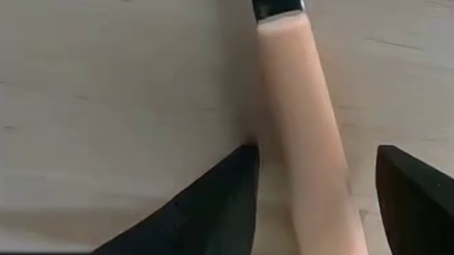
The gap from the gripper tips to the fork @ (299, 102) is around 0.022 m.
